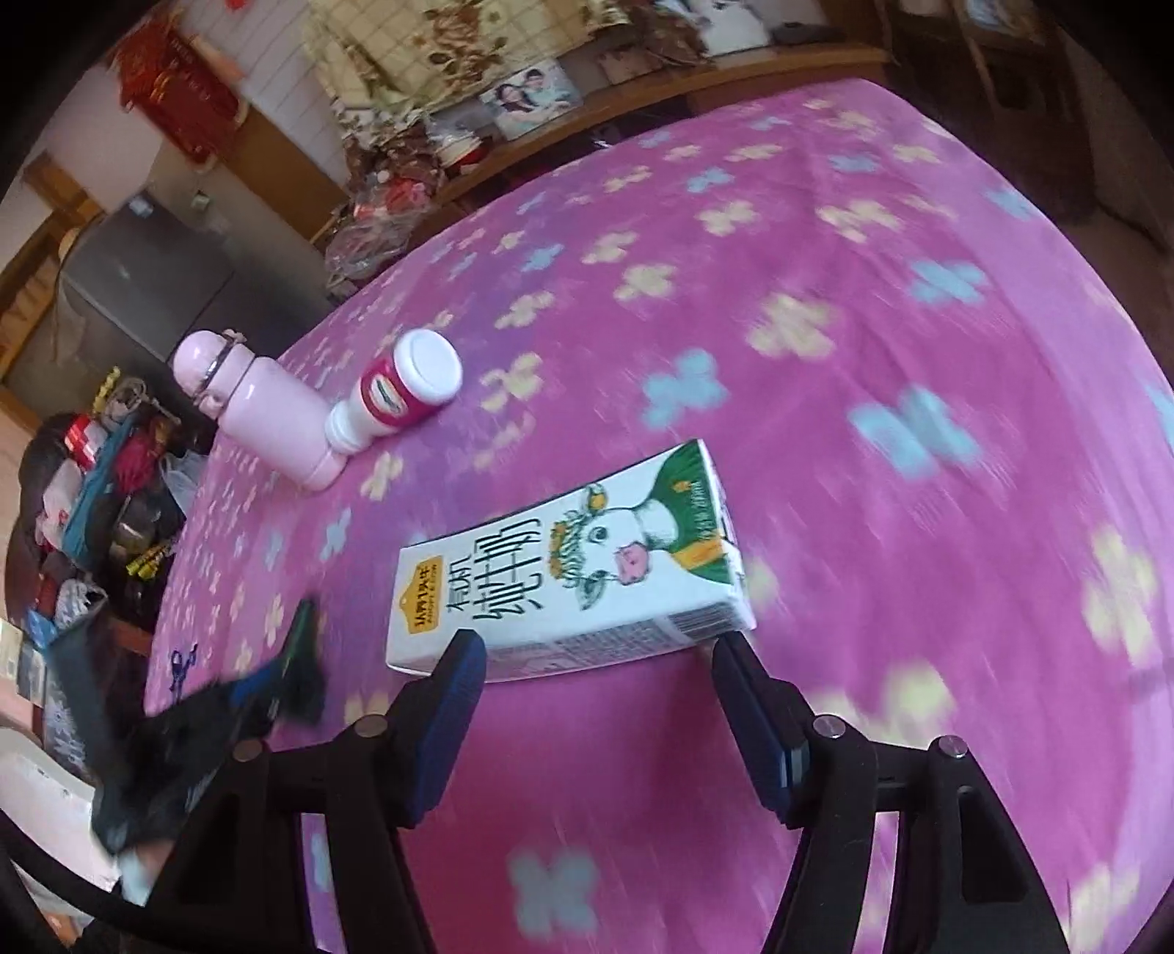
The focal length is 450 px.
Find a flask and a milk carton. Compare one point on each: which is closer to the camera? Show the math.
Flask: at (257, 408), depth: about 24.3 cm
Milk carton: at (580, 566), depth: about 12.7 cm
Compare the depths: 12.7 < 24.3
Answer: milk carton
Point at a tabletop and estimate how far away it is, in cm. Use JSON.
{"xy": [881, 331], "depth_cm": 14.1}
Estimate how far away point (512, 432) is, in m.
0.219
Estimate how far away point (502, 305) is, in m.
0.295
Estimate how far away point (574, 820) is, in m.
0.121
